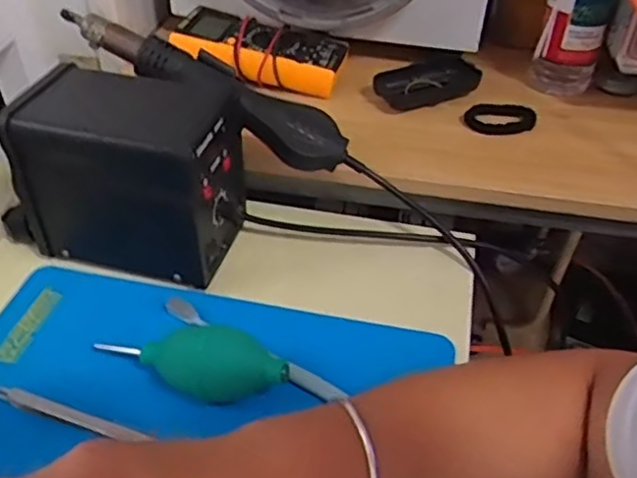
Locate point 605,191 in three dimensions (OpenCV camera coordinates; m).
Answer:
(0.257, -0.043, 0.577)

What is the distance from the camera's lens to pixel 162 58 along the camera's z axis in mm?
520

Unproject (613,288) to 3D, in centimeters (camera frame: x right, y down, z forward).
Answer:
(55.2, 9.3, 120.5)

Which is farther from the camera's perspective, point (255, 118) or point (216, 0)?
point (216, 0)

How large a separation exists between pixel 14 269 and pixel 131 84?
19.2 centimetres

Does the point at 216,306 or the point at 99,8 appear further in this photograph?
the point at 99,8

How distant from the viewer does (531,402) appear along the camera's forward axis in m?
0.39

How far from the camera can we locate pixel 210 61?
548 millimetres

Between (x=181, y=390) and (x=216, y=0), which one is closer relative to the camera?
(x=181, y=390)

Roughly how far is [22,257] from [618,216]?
51.9cm

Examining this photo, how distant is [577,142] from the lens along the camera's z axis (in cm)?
63.9

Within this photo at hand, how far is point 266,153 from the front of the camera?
563 mm

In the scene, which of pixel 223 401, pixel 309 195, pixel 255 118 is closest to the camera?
pixel 223 401

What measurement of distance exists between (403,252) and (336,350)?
11.3 cm

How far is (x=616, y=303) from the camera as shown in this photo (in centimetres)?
123.2

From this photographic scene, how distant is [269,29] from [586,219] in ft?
1.26

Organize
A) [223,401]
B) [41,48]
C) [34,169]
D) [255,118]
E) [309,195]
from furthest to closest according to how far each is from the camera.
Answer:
[41,48] > [309,195] > [255,118] > [34,169] > [223,401]

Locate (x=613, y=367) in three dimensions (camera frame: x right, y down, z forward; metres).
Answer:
(0.187, 0.081, 0.408)

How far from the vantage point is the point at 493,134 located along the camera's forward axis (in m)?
0.64

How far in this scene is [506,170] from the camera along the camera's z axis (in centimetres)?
59.0

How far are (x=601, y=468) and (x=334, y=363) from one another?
20.3 cm

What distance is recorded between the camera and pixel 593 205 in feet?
1.85

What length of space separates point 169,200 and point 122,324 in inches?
4.04
